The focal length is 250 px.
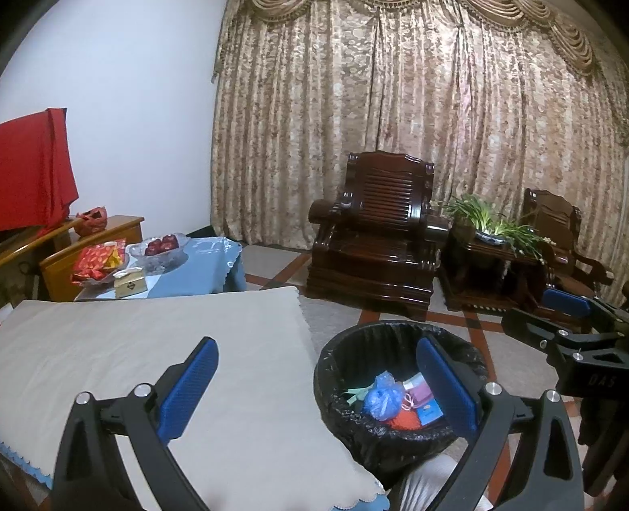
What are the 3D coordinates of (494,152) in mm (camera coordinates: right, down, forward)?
(1492, -884, 1511)

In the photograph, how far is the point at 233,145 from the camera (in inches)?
91.31

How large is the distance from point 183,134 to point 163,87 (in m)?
0.563

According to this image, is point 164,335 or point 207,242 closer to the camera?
point 164,335

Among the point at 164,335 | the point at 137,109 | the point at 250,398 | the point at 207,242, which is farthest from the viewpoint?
the point at 137,109

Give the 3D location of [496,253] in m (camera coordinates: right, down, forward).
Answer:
(1.182, -0.027, 1.285)

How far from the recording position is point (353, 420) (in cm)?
29.8

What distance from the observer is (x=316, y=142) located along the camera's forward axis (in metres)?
2.108

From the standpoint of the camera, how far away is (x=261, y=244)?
2576 millimetres

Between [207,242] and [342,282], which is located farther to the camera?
[342,282]

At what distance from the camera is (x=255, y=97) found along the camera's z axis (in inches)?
80.97

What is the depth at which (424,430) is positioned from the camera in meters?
0.268

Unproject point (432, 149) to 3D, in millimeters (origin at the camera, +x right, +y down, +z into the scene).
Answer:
(971, -890, 1747)

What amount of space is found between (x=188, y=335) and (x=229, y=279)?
29.70 inches

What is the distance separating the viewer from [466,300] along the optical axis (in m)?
1.443

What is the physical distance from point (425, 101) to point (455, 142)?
16.92 inches

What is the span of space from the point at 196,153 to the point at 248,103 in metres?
0.747

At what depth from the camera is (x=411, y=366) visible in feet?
1.744

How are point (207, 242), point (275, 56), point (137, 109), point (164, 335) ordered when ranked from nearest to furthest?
point (164, 335) < point (207, 242) < point (137, 109) < point (275, 56)

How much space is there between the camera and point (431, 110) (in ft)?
5.373

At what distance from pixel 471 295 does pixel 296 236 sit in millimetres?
1691

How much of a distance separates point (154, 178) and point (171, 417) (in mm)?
2337

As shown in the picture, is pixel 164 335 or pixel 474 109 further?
pixel 474 109
